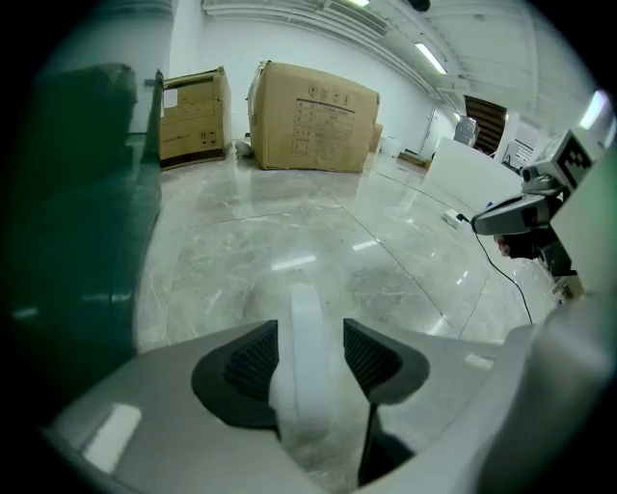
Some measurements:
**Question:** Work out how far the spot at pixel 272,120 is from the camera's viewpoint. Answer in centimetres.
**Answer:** About 44.0 centimetres

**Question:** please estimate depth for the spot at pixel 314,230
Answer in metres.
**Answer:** About 0.302 metres

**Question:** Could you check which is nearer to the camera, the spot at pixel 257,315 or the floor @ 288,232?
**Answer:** The spot at pixel 257,315

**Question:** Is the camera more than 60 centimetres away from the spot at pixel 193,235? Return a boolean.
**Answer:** False

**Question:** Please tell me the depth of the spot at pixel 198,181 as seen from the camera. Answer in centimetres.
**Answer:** About 44.9 centimetres

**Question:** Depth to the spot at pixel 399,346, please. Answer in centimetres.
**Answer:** About 6.2 centimetres

